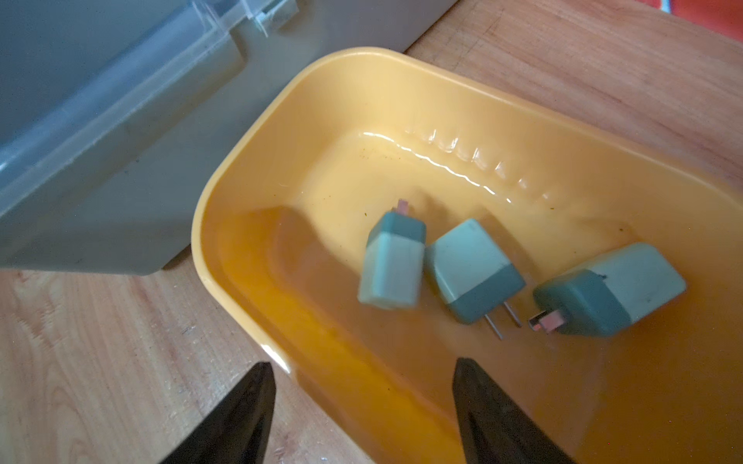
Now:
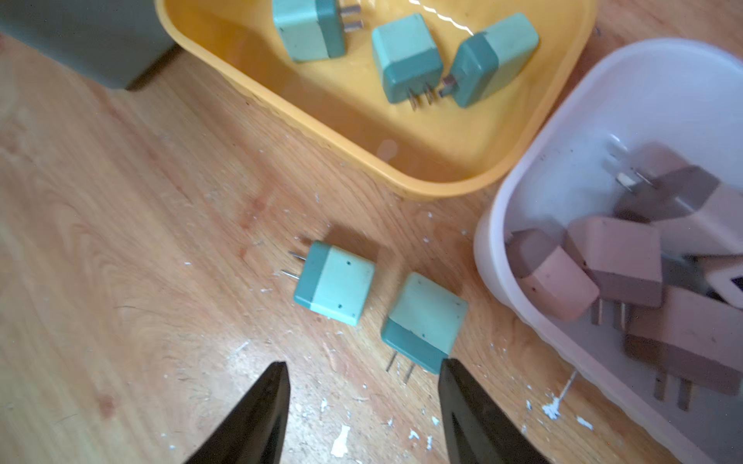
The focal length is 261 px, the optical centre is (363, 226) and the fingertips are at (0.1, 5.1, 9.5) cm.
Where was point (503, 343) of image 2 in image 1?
out of view
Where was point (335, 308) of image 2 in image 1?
out of view
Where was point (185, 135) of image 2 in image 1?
[211, 330]
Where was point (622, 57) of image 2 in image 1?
out of view
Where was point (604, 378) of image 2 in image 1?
out of view
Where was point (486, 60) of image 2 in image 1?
[613, 319]
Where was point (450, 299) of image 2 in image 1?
out of view
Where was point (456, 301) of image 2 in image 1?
out of view
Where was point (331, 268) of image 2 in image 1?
out of view
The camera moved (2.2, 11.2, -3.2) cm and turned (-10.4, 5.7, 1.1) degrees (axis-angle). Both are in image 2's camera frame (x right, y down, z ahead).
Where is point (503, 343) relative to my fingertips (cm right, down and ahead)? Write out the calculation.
Match in image 1: out of view, so can't triangulate
Depth by eye ~ 17.8 cm
Right of the camera ~ 9.6 cm
Down from the camera ~ 7.5 cm
Offset = (right, down, depth) - fingertips = (9.6, 7.5, 17.8) - (0.1, 5.1, 9.5) = (9.5, 2.4, 8.3) cm
Would the fingertips close on that exact spot? no
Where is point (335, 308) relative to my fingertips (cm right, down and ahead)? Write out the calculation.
Match in image 1: out of view, so can't triangulate
Depth by eye ~ 16.5 cm
Right of the camera ~ -1.7 cm
Down from the camera ~ 4.9 cm
Offset = (right, down, depth) - fingertips = (-1.7, 4.9, 16.5) - (0.1, 5.1, 9.5) = (-1.8, -0.2, 7.0) cm
Would the fingertips close on that exact spot? no
